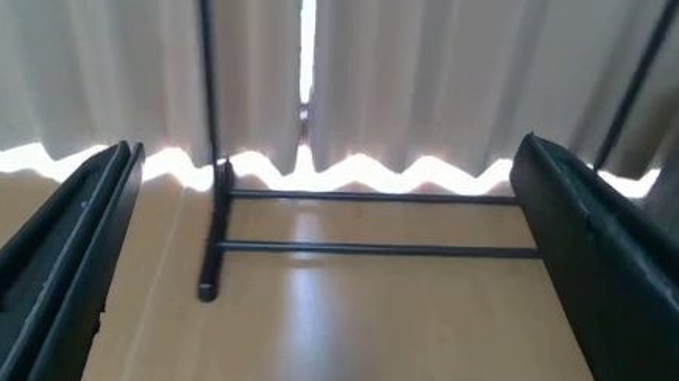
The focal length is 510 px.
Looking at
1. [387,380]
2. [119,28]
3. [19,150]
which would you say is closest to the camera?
[387,380]

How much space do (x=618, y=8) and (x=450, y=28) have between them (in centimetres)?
31.6

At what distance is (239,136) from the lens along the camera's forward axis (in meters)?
1.222

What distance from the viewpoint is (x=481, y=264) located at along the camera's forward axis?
1076 mm

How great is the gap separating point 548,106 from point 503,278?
16.26 inches

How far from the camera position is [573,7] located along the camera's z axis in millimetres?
1046

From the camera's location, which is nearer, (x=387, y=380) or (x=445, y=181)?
(x=387, y=380)

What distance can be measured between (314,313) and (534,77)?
0.694 metres

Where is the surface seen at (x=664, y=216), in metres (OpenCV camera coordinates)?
(0.569, 0.045, 0.956)

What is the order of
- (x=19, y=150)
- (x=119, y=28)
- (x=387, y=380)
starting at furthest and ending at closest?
(x=19, y=150) → (x=119, y=28) → (x=387, y=380)

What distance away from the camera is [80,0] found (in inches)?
39.03

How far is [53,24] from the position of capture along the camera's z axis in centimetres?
103.1

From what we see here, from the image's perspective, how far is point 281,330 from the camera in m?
0.919

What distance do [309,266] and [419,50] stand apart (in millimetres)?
490

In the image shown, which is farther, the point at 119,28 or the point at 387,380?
the point at 119,28

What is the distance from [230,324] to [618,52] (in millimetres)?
942

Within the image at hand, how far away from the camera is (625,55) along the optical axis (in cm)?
109.5

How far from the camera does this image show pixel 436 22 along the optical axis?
3.406ft

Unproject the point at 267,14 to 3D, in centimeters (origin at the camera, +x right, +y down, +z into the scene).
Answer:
(-14.4, -35.4, 101.5)

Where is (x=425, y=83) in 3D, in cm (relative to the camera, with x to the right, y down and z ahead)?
(18.4, -23.1, 112.0)

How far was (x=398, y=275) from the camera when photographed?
1.036 m

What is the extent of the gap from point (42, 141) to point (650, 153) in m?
1.425

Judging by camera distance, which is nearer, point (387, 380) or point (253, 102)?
point (387, 380)
